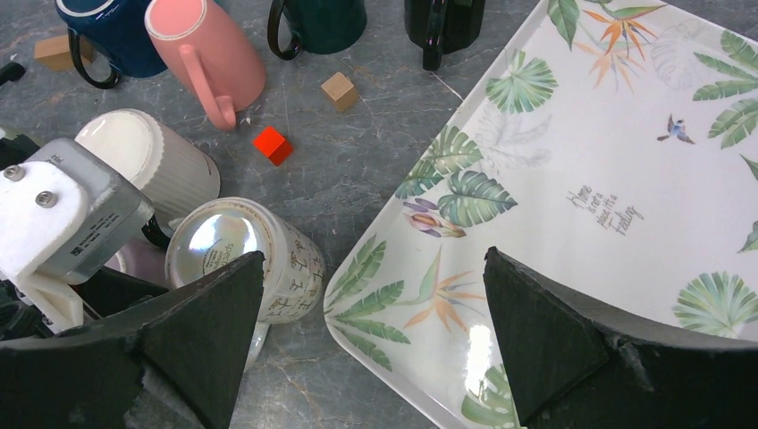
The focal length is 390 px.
Q1. Which half of the photo, left or right, would you crop off to keep the pink mug at [210, 49]?
A1. right

Q2. Is it true that the part of the leaf-print tray at [572, 179] is anywhere but the left half of the image?
A2. yes

Q3. If this photo were printed mirror-reversed across a two-page spread, which page would the leaf-print tray at [572, 179] be on, left or right?
A3. left

